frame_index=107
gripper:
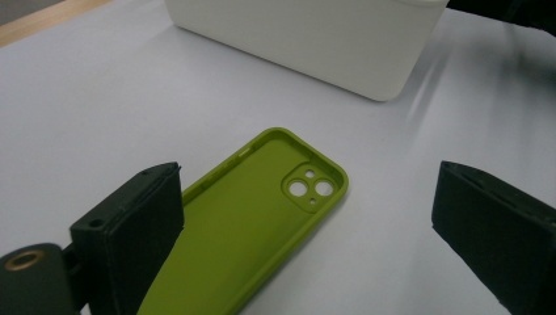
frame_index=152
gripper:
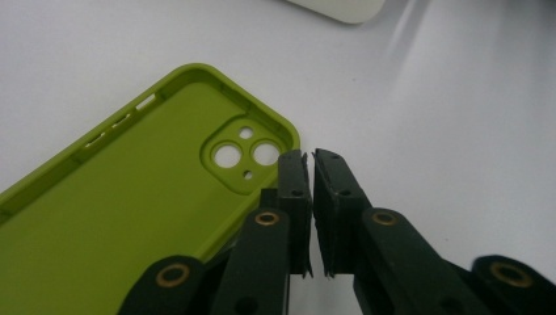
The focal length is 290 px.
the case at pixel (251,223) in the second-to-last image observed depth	18.3 cm
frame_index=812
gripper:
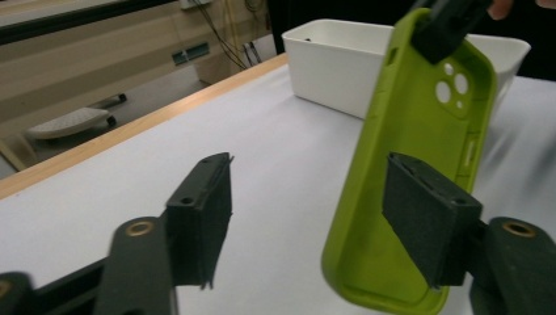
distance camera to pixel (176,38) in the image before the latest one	16.7 cm
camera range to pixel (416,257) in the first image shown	17.1 cm
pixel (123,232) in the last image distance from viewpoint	6.5 cm
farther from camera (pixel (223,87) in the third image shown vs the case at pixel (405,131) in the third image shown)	Pixel (223,87) in the third image shown
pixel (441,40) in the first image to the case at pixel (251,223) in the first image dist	30.0 cm
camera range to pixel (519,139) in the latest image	31.2 cm
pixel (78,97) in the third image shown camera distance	126.2 cm
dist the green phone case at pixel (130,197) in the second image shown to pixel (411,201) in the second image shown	12.5 cm
